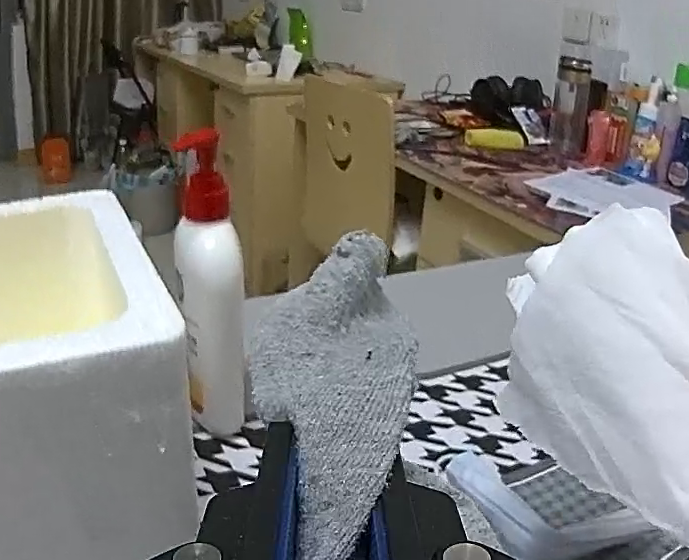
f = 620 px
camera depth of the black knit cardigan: not in this picture
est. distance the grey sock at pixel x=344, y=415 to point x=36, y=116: 3.763 meters
